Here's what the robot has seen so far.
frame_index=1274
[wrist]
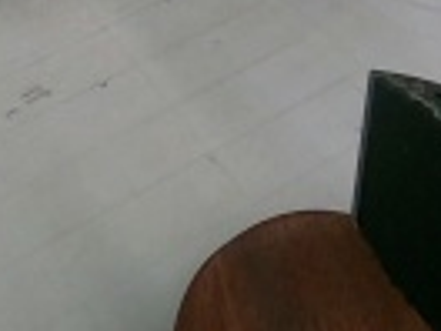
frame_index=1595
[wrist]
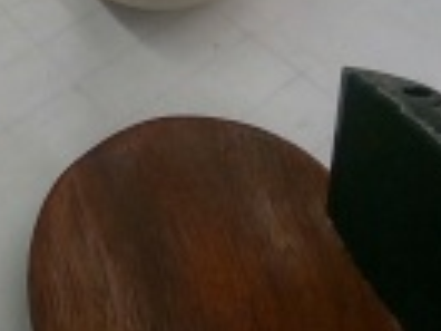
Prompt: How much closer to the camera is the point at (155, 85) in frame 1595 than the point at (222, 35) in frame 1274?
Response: 3.0 centimeters.

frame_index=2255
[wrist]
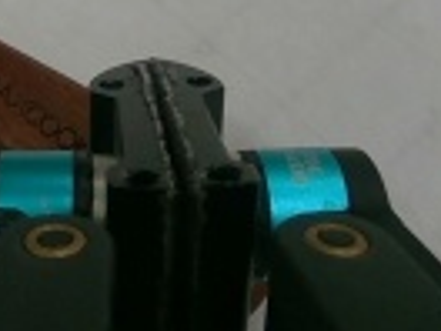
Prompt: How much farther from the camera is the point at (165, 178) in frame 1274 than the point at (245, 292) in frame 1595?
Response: 4.1 centimeters.

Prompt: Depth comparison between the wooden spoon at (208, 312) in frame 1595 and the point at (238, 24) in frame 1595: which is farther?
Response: The point at (238, 24) in frame 1595.

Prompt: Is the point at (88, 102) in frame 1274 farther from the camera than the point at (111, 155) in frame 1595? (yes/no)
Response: Yes.

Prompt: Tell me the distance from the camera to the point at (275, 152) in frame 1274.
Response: ~20.1 centimeters.

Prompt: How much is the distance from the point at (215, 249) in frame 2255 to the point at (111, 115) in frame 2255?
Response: ~2.6 centimeters.

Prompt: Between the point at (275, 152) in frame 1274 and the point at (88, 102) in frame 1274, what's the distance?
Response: ~5.5 centimeters.

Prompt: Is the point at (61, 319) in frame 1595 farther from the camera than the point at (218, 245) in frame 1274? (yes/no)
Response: No.

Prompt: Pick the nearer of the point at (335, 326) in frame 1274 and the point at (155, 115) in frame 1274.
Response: The point at (335, 326) in frame 1274.

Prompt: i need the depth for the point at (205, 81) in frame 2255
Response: ~10.0 centimeters.

